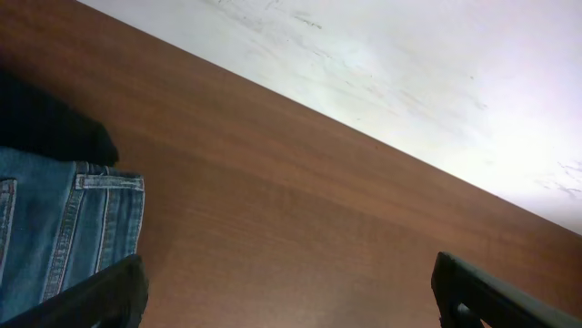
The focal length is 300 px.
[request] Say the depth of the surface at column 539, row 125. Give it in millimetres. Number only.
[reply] 429
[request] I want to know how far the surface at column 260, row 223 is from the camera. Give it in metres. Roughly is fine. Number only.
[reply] 0.45
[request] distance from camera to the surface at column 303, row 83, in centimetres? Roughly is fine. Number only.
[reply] 47
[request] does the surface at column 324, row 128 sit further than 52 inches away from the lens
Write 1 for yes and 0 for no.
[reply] 0
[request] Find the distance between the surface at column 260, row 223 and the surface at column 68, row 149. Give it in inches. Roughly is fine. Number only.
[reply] 10
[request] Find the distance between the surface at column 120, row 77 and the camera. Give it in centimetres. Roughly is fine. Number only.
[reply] 40
